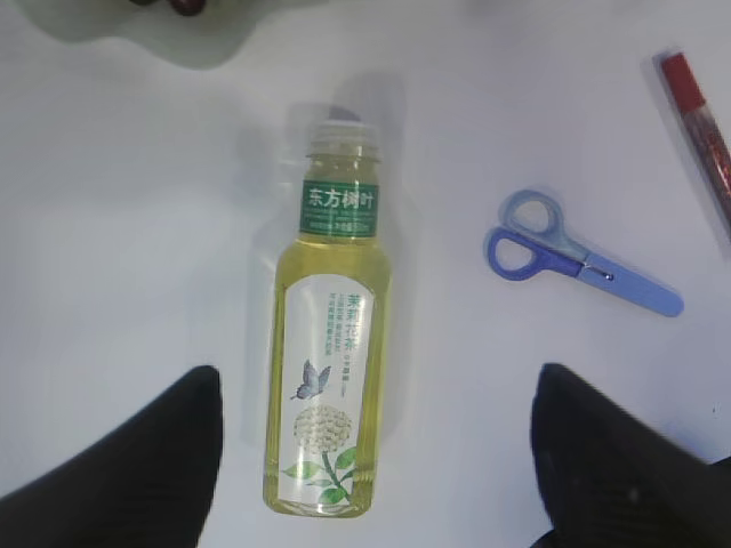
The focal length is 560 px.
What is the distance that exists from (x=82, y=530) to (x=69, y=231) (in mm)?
305

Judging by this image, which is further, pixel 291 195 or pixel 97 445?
pixel 291 195

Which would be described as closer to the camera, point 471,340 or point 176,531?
point 176,531

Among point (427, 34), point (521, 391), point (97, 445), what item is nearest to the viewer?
point (97, 445)

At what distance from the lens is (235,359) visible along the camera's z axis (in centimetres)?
34.2

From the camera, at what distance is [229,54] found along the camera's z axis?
32.0 centimetres

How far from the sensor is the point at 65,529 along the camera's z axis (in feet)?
0.207

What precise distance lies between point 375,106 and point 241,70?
79mm

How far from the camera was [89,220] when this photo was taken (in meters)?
0.329

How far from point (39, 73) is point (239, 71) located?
0.111 m

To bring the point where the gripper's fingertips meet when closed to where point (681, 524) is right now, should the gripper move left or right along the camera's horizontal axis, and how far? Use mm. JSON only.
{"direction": "right", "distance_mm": 36}

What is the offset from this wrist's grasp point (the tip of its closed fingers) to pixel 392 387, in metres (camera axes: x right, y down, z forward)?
(0.014, 0.050, 0.227)

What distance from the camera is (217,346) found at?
13.42 inches

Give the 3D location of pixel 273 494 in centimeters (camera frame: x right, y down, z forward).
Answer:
(-4.8, 12.4, 29.2)

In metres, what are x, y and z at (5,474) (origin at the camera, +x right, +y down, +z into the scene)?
(-0.223, 0.135, 0.349)

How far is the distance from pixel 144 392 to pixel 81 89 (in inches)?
7.10

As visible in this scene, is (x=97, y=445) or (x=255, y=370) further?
(x=255, y=370)

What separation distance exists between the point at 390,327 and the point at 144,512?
264 millimetres

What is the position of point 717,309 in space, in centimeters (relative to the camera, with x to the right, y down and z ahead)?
(21.4, 3.3, 34.5)

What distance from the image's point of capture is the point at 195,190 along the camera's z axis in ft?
1.078

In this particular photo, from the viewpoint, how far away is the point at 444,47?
12.66 inches

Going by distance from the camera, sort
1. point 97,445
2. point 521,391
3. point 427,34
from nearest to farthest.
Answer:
point 97,445 < point 427,34 < point 521,391

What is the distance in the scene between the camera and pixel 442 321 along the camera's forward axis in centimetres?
34.2

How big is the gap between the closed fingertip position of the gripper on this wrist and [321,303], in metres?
0.157

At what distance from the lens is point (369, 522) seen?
360mm

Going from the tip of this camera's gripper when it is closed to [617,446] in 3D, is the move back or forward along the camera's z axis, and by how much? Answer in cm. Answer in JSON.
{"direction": "back", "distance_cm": 3.5}

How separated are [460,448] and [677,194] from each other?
0.661ft
